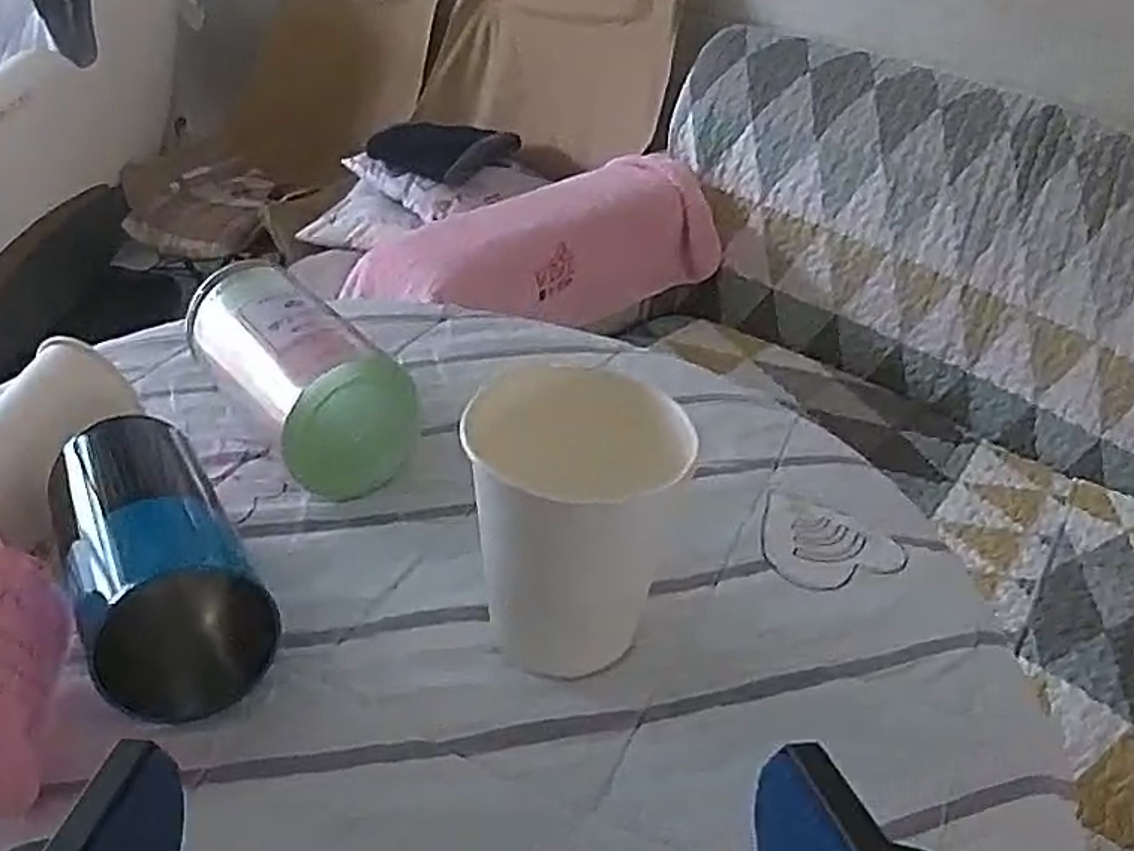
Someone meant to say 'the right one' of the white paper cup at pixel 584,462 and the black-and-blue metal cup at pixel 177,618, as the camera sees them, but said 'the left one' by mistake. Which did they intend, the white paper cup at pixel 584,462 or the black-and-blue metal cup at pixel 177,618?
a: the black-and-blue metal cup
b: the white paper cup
b
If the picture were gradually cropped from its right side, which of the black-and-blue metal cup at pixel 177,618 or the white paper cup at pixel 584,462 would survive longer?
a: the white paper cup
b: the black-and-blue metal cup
b
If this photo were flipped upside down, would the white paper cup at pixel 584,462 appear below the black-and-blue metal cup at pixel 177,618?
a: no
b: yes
b
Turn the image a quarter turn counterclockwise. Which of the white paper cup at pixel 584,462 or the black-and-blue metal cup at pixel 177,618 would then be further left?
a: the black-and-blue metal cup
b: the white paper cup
b
